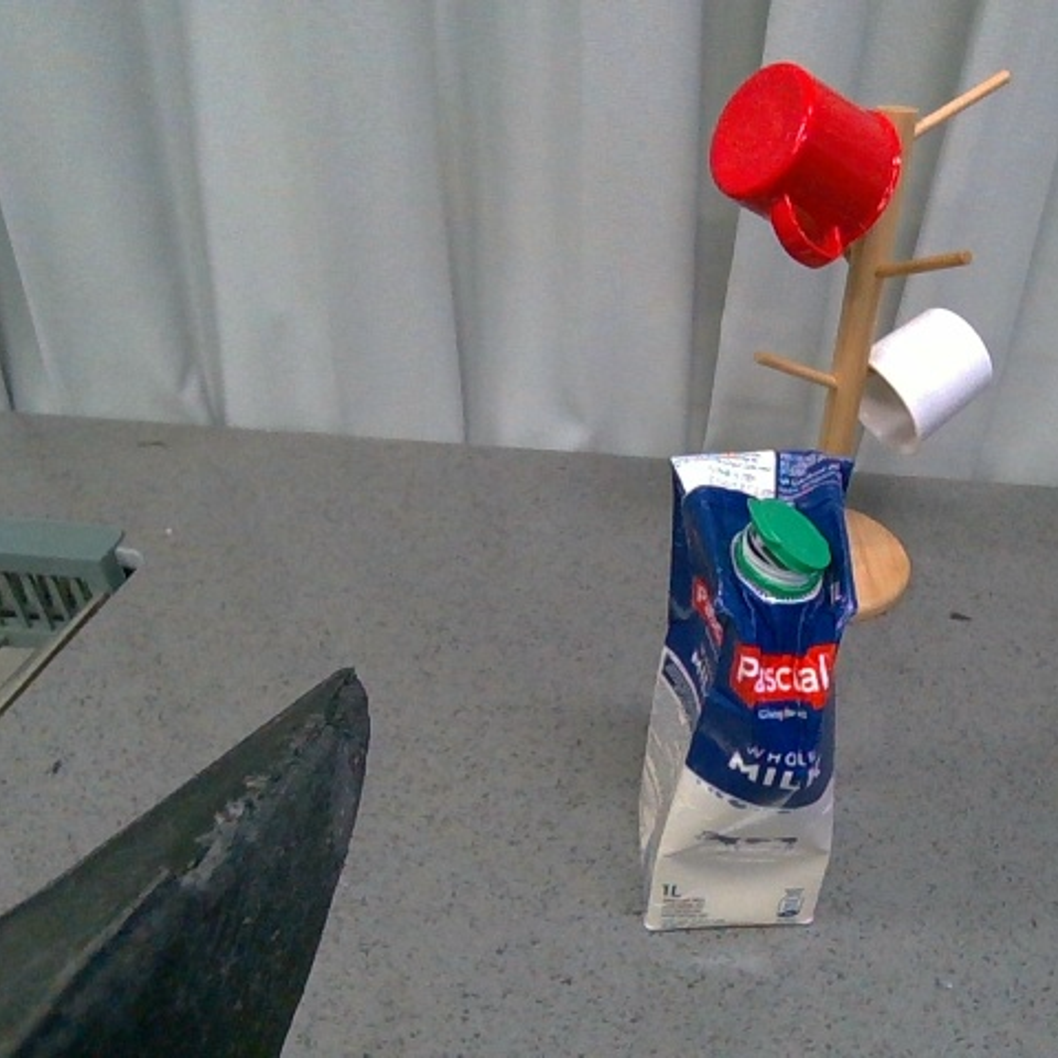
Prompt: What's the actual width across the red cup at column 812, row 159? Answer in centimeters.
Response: 9.1

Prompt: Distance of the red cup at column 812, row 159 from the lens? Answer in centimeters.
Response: 40.5

